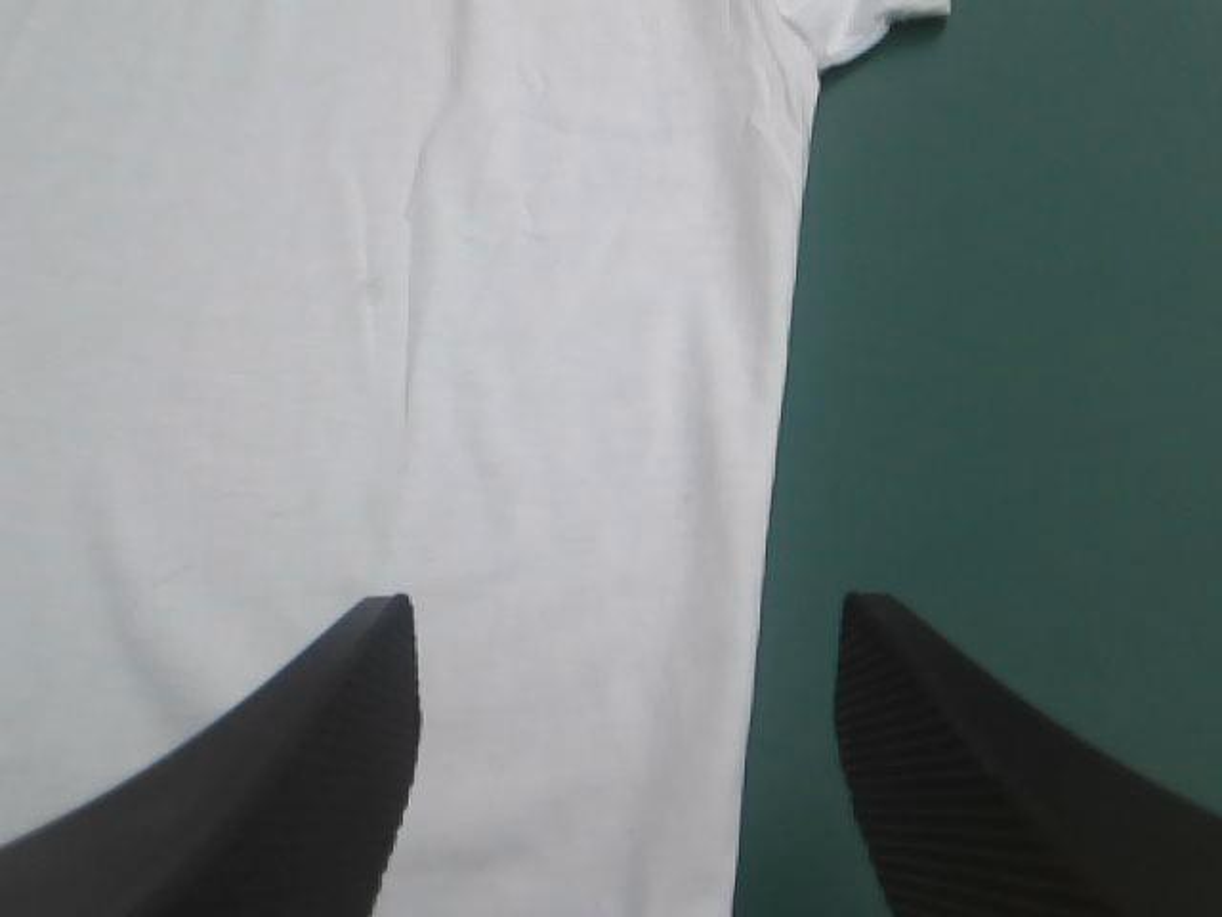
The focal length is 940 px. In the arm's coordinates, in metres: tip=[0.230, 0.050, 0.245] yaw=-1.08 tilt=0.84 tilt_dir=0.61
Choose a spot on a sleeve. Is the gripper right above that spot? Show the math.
Sleeve: pixel (842, 29)
Going straight down, the gripper lands at: (678, 790)
Error right in the image ~ 0.071 m
Error up in the image ~ 0.293 m
Image right, in the arm's axes = (cos(yaw), sin(yaw)) = (cos(-1.08), sin(-1.08)) = (0.471, -0.882)
Image up, in the arm's axes = (-sin(yaw), cos(yaw)) = (0.882, 0.471)
Move = error right * image right + error up * image up = 0.071 * (0.471, -0.882) + 0.293 * (0.882, 0.471) = (0.292, 0.075) m
New position = tip + move = (0.230, 0.050) + (0.292, 0.075) = (0.522, 0.125) m
Distance to move = sqrt(0.292**2 + 0.075**2) = 0.301 m
Lined up (within 0.02 m)? 0.301 >= 0.02, so no
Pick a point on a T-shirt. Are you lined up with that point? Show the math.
T-shirt: pixel (396, 295)
Going straight down, the gripper lands at: (678, 790)
Error right in the image ~ -0.103 m
Error up in the image ~ 0.171 m
Image right, in the arm's axes = (cos(yaw), sin(yaw)) = (cos(-1.08), sin(-1.08)) = (0.471, -0.882)
Image up, in the arm's axes = (-sin(yaw), cos(yaw)) = (0.882, 0.471)
Move = error right * image right + error up * image up = -0.103 * (0.471, -0.882) + 0.171 * (0.882, 0.471) = (0.102, 0.171) m
New position = tip + move = (0.230, 0.050) + (0.102, 0.171) = (0.332, 0.221) m
Distance to move = sqrt(0.102**2 + 0.171**2) = 0.199 m
Lined up (within 0.02 m)? 0.199 >= 0.02, so no
